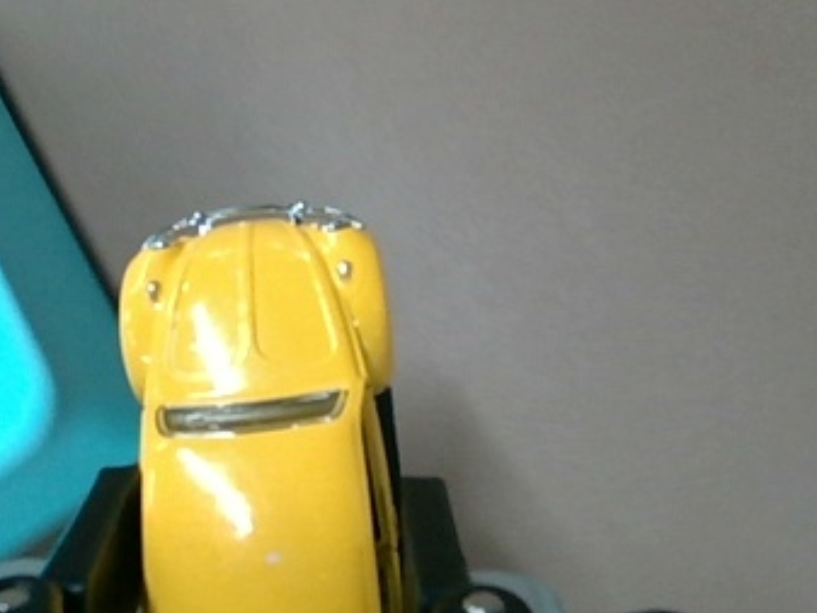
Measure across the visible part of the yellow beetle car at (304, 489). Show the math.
True span ≈ 3.9 cm
Edges: (145, 497), (392, 486)
Span in the image = sqrt((392 - 145)^2 + (497 - 486)^2) = 247 px
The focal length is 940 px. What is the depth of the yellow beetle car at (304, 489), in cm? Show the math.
Depth = focal length * true span / span in the image = 940 * 3.9 / 247 = 14.8 cm
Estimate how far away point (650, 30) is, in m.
0.314
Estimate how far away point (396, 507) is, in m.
0.153
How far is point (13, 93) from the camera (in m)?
0.360
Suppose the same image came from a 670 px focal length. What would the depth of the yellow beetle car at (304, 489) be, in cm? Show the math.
Depth = focal length * true span / span in the image = 670 * 3.9 / 247 = 10.6 cm
